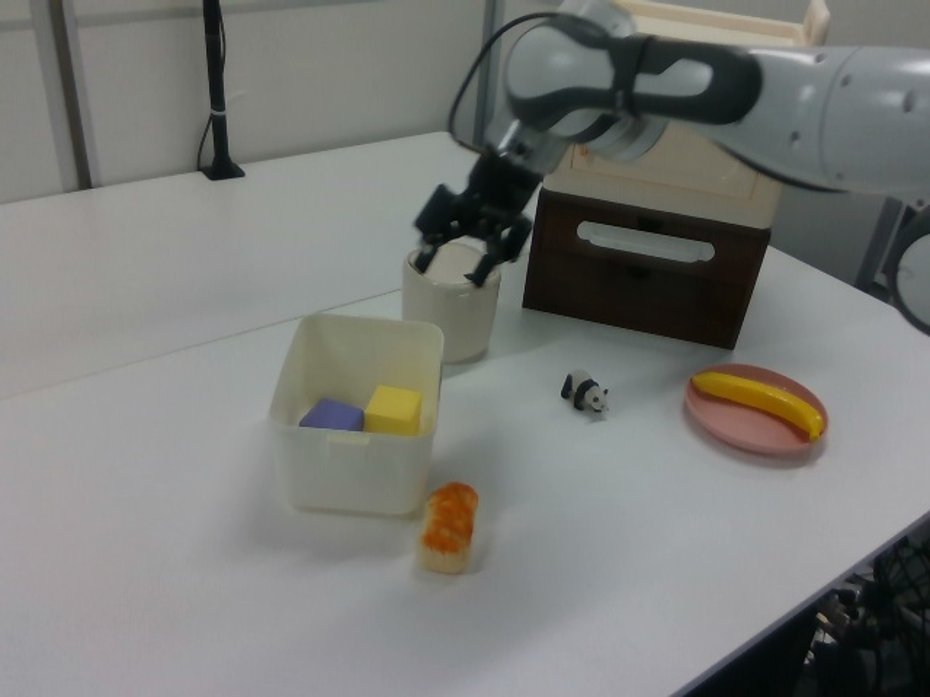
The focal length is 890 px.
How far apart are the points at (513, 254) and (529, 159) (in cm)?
15.1
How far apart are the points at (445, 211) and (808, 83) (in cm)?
41.5
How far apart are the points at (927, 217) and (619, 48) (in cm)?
29.2
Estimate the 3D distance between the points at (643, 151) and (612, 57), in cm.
15.1
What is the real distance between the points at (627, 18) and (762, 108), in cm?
26.2
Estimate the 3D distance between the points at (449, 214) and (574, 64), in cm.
27.8
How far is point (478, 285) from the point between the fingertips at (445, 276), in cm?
4.6
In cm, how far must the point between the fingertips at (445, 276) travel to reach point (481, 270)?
4.8
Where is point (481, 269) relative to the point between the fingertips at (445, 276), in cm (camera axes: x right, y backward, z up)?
4.3, -1.9, 1.0
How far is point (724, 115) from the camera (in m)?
0.693
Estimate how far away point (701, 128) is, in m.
0.715
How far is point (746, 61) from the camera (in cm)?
68.4
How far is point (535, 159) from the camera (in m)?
0.945
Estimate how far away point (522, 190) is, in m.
0.972
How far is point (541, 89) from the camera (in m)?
0.793
